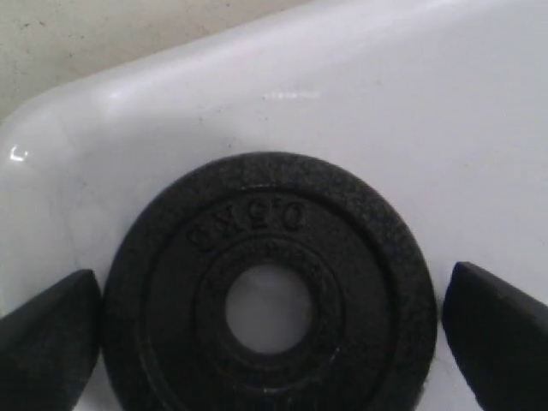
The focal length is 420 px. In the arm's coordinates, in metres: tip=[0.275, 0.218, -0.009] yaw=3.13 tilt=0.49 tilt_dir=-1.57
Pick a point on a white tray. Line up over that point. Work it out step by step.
White tray: pixel (343, 104)
Going straight down, the gripper lands at: (277, 305)
Error right in the image ~ 0.019 m
Error up in the image ~ 0.061 m
Image right, in the arm's axes = (cos(yaw), sin(yaw)) = (cos(3.13), sin(3.13)) = (-1.000, 0.012)
Image up, in the arm's axes = (-sin(yaw), cos(yaw)) = (-0.012, -1.000)
Move = error right * image right + error up * image up = 0.019 * (-1.000, 0.012) + 0.061 * (-0.012, -1.000) = (-0.020, -0.061) m
New position = tip + move = (0.275, 0.218) + (-0.020, -0.061) = (0.255, 0.157) m
Length of the move = sqrt((-0.020)**2 + (-0.061)**2) = 0.064 m
Lined up before the move (within 0.02 m)? 0.064 >= 0.02, so no
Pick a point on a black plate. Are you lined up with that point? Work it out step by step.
Black plate: pixel (269, 290)
Going straight down, the gripper lands at: (277, 305)
Error right in the image ~ -0.002 m
Error up in the image ~ 0.004 m
Image right, in the arm's axes = (cos(yaw), sin(yaw)) = (cos(3.13), sin(3.13)) = (-1.000, 0.012)
Image up, in the arm's axes = (-sin(yaw), cos(yaw)) = (-0.012, -1.000)
Move = error right * image right + error up * image up = -0.002 * (-1.000, 0.012) + 0.004 * (-0.012, -1.000) = (0.002, -0.004) m
New position = tip + move = (0.275, 0.218) + (0.002, -0.004) = (0.277, 0.214) m
Length of the move = sqrt(0.002**2 + (-0.004)**2) = 0.004 m
Lined up (within 0.02 m)? 0.004 < 0.02, so yes
